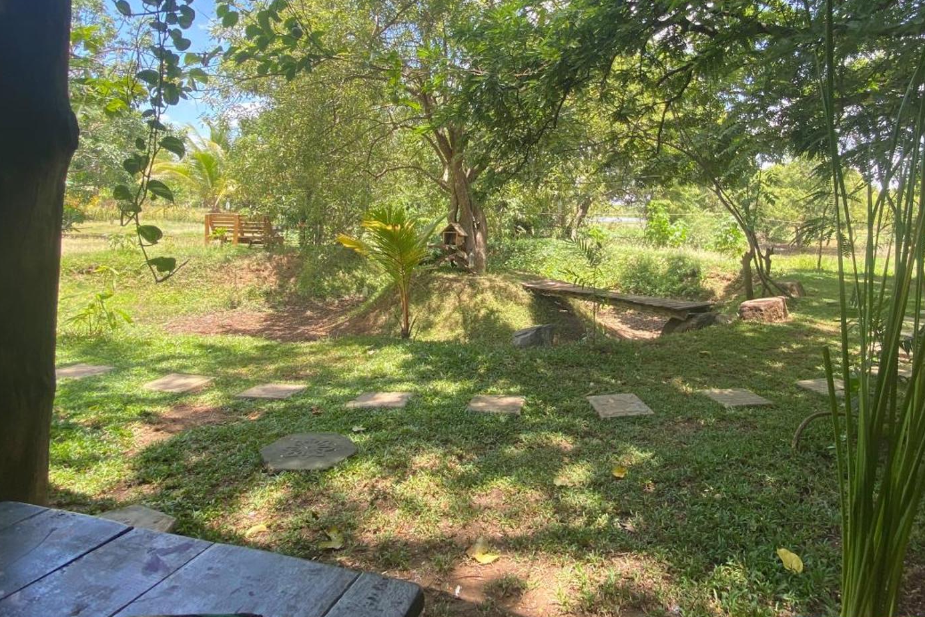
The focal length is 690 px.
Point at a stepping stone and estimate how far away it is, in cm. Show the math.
Position in the image: (305, 452)
Opposite edges: (263, 457), (355, 445)
Span in the image = sqrt((355 - 263)^2 + (457 - 445)^2) = 93 px
Real span: about 52.5 cm
Depth = focal length * real span / span in the image = 690 * 52.5 / 93 = 389.5 cm
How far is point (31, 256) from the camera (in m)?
2.264
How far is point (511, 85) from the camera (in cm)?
479.2
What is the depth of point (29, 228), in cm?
225.7
